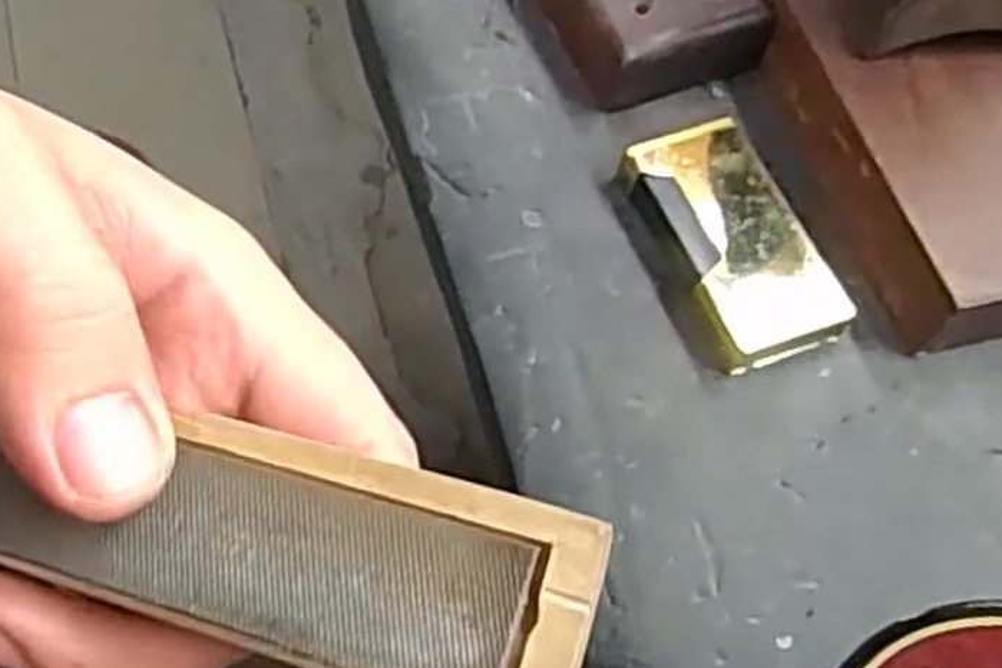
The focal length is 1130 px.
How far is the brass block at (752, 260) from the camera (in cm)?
30.7
